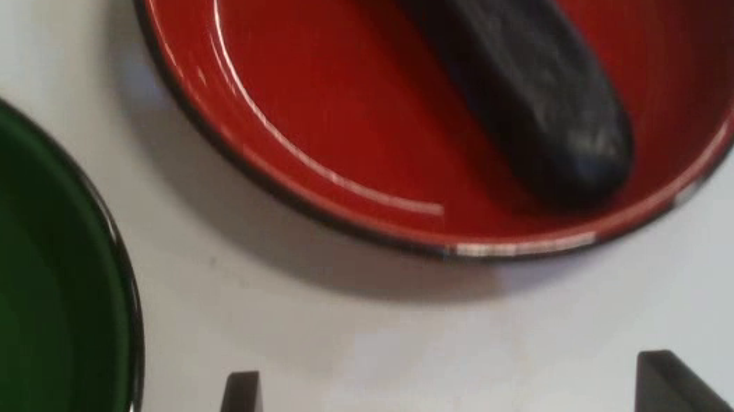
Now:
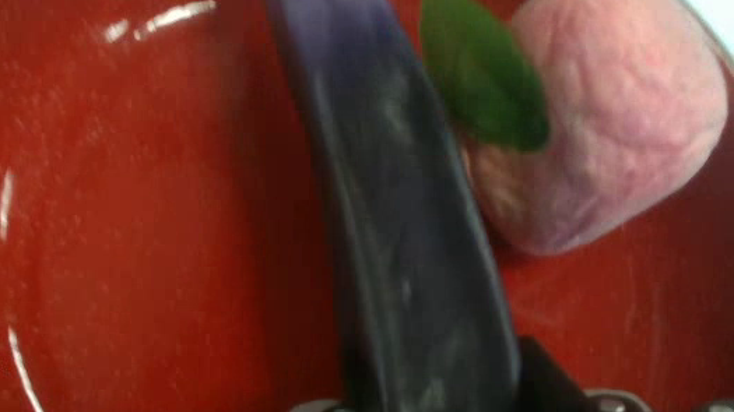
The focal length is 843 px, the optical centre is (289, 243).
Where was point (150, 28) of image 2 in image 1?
out of view
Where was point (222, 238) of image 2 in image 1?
[346, 23]
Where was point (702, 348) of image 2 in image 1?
[672, 4]
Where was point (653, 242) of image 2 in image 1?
out of view
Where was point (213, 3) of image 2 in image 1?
out of view
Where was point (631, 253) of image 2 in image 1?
out of view
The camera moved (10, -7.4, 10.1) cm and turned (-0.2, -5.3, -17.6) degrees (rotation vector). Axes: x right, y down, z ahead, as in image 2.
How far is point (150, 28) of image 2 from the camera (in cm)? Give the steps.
Same point in image 1: out of view, so can't triangulate
Estimated depth ≈ 25.6 cm
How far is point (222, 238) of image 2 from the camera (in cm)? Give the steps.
Same point in image 1: (346, 23)
Lens distortion: small
With the camera's turn undone = (346, 23) rotated by (0.2, 5.3, 17.6) degrees = (490, 57)
Shift in x = 490 - 222 = 268 px
Pixels from centre = 490 - 289 = 201 px
Depth = (focal length · move right - pixels from centre · move ahead) / shift = (843 · 10 - 201 · 10.1) / 268 = (8430 - 2030.1) / 268 = 6399.9 / 268 = 23.9 cm
